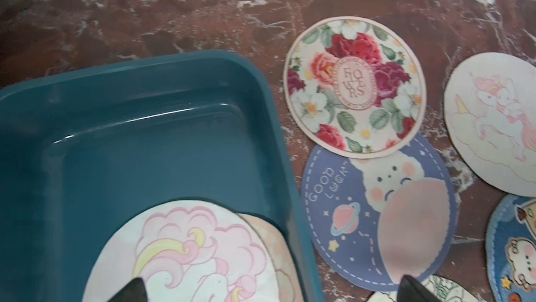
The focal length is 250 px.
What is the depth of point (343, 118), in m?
0.300
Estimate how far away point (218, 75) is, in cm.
24.6
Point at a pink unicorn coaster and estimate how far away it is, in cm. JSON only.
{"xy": [510, 118], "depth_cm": 32.3}
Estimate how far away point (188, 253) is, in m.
0.241
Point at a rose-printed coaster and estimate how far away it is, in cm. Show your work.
Position in the image: (353, 73)
Edge pixels: (284, 87), (425, 87)
Size in the image = 425 − 284 = 141 px
Real size ≈ 17.9 cm
Distance from the camera = focal length × real size / size in the image = 250 × 17.9 / 141 = 31.7 cm
